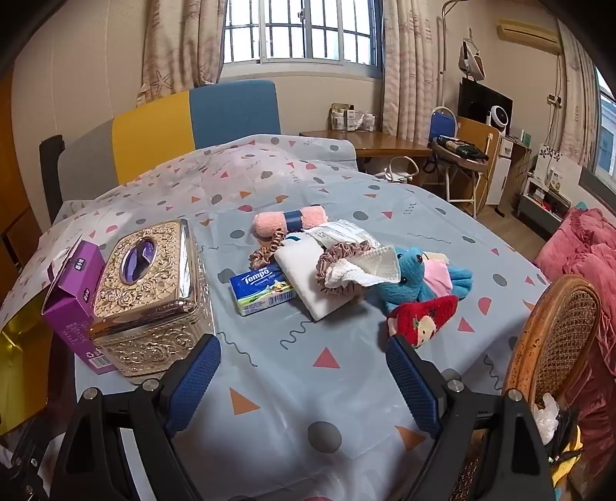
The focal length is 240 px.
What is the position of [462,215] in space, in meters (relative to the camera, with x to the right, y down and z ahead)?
(0.397, -0.134, 0.479)

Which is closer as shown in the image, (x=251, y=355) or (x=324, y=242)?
(x=251, y=355)

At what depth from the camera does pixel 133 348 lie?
0.544 feet

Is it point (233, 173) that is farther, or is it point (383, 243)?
point (233, 173)

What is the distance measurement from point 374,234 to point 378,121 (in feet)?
4.275

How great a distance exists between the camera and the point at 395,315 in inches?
9.30

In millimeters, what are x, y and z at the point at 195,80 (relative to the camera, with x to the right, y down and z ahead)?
(-504, -890, 761)

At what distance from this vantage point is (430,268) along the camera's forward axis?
0.908ft

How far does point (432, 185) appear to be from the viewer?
161.1 cm

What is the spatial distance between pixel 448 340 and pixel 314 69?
1.494 m

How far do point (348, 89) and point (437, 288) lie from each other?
4.668 feet

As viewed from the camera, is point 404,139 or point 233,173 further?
point 404,139

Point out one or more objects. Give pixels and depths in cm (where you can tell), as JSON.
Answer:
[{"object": "wicker chair", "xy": [554, 335]}, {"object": "red strawberry plush", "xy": [424, 318], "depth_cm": 22.8}, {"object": "patterned tablecloth", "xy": [308, 385], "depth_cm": 21.0}, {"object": "white pouch", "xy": [308, 276], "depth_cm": 27.8}, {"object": "Tempo tissue pack", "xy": [264, 287], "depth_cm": 28.3}, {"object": "white cloth", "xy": [368, 268], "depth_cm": 24.9}]

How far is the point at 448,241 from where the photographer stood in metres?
0.390

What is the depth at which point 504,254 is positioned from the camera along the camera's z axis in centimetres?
35.5

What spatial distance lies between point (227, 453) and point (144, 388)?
0.149 m

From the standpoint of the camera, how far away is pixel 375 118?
1.214m

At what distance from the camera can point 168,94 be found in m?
0.773
